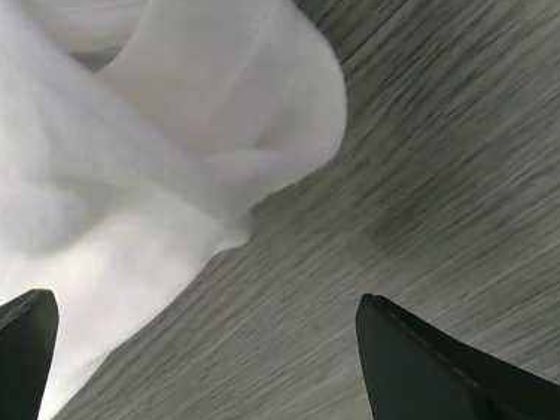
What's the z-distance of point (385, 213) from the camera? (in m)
Close to 0.158 metres.

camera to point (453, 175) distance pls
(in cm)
14.8 centimetres from the camera.

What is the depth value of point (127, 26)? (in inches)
About 5.4 inches from the camera.

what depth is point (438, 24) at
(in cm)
It's 12.9 centimetres away.

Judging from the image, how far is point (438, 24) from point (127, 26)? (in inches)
I get 2.8 inches.

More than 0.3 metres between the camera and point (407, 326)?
nope

